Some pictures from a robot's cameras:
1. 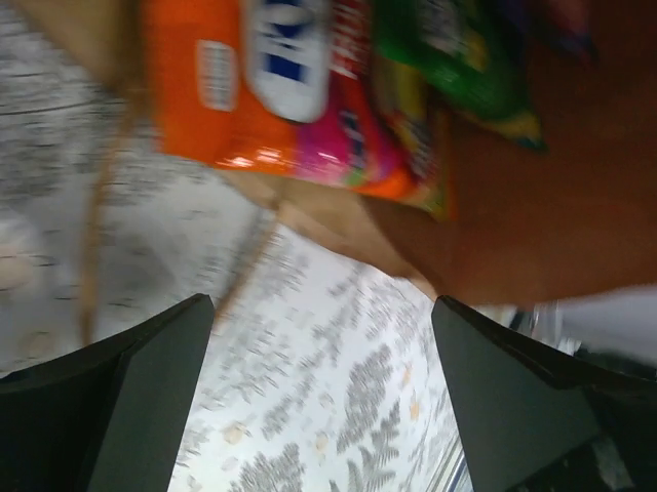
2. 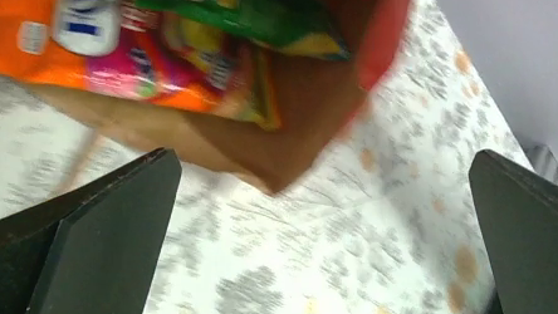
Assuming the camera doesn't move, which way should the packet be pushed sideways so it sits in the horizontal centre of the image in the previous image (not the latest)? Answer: left
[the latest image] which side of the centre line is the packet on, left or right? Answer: left
